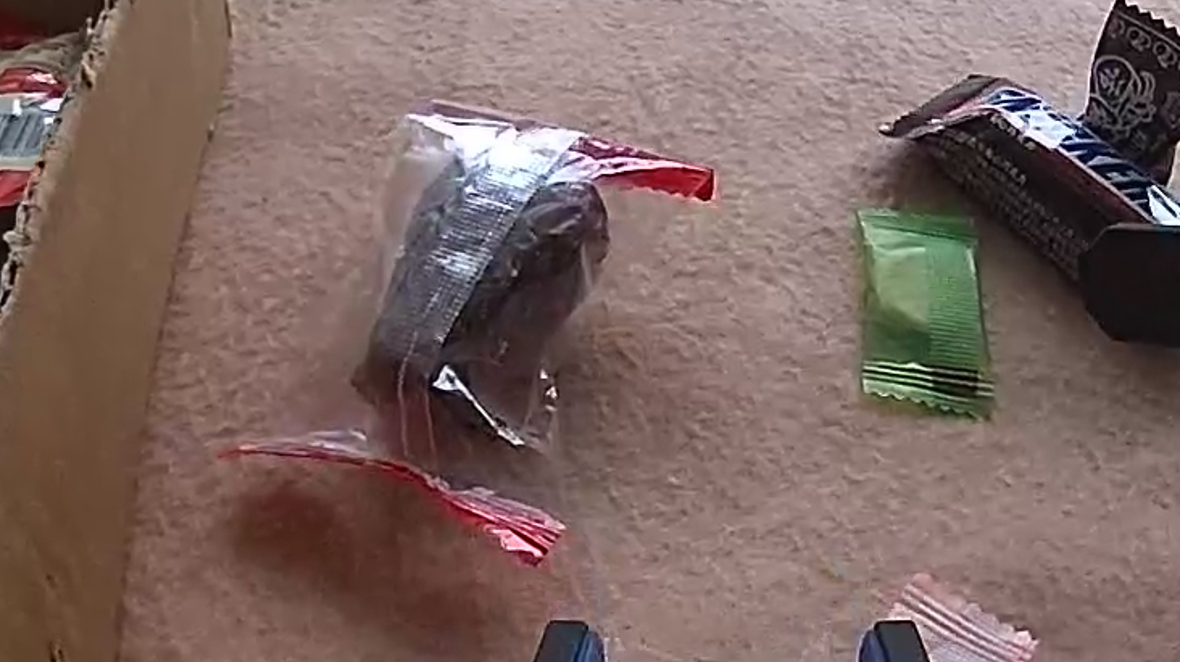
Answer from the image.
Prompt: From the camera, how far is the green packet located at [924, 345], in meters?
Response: about 0.177 meters

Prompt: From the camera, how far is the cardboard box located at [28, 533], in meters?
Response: about 0.091 meters

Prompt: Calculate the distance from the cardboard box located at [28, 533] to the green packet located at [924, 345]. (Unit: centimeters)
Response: about 14.5 centimeters

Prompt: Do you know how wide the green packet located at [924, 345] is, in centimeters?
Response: about 2.3 centimeters

